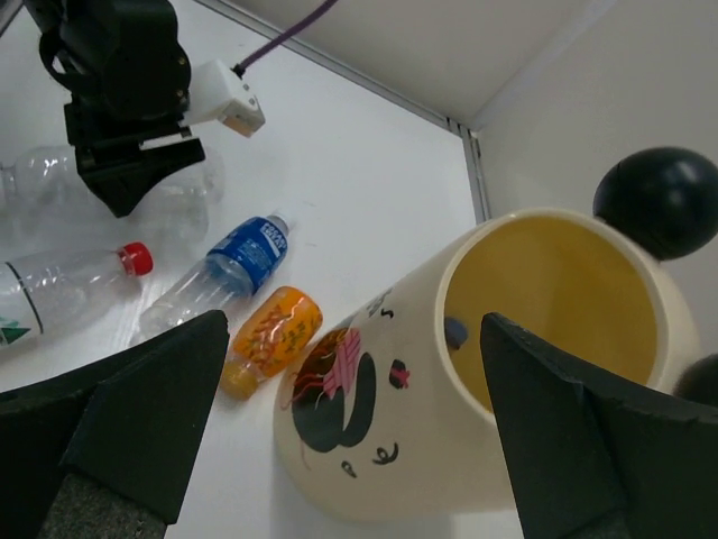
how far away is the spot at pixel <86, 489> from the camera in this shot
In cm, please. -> I'd estimate 7.7 centimeters.
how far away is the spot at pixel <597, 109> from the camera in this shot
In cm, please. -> I'd estimate 69.4 centimeters.
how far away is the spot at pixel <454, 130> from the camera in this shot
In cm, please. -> I'd estimate 91.5 centimeters.
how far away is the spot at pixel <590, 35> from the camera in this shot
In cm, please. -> I'd estimate 75.7 centimeters.
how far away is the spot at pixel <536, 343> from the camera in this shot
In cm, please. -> I'd estimate 11.3 centimeters.
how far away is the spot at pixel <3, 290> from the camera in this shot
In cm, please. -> I'd estimate 32.7 centimeters.
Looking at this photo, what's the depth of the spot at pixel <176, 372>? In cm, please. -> I'd estimate 11.1 centimeters.
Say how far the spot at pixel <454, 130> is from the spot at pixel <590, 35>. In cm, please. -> Roughly 28.6 centimeters.
